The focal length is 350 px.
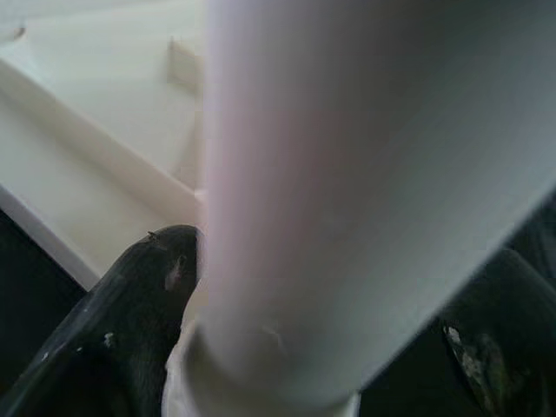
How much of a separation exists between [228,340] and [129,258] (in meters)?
0.03

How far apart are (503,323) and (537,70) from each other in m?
0.04

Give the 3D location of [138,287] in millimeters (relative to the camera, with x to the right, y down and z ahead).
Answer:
(-26, 15, 64)

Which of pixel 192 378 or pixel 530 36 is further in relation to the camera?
pixel 192 378

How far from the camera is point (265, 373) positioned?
62mm

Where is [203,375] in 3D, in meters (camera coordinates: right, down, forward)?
(-0.014, 0.032, 0.066)

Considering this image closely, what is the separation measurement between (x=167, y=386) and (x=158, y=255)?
0.02 meters

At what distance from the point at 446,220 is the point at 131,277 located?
0.182ft

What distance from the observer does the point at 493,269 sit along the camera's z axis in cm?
6.1

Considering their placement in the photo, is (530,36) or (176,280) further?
(176,280)

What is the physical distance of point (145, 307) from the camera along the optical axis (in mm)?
64

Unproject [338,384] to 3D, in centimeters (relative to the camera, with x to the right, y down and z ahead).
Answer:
(1.1, 3.4, 6.6)

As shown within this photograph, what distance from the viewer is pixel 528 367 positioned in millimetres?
57

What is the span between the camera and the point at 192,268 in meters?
0.07

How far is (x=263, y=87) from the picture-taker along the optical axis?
0.210 ft

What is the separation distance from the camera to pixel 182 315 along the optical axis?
70mm

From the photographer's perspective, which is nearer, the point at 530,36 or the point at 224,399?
the point at 530,36

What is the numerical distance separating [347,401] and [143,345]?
1.75 inches

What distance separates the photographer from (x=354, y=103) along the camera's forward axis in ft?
0.15

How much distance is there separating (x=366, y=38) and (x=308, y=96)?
11mm

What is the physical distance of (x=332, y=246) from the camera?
5.6cm
